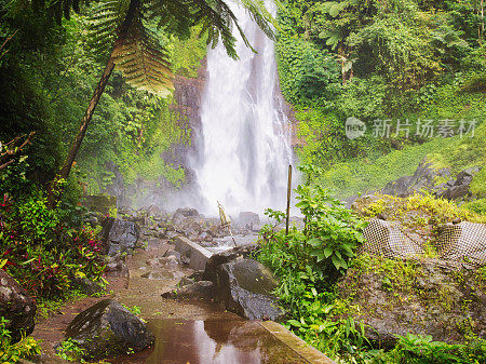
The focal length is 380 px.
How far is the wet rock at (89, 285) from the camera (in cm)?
467.6
